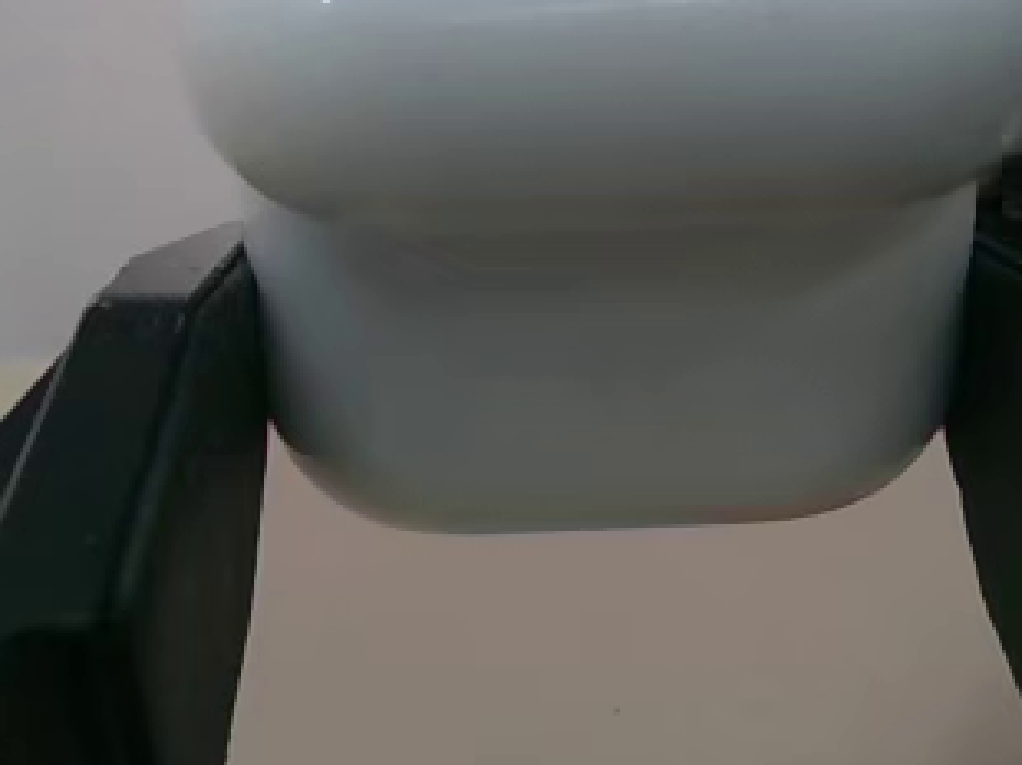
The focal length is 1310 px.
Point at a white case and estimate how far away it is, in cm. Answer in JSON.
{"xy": [621, 173], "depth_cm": 7.1}
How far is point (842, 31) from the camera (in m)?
0.07
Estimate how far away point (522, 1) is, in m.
0.07
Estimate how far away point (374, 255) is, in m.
0.08
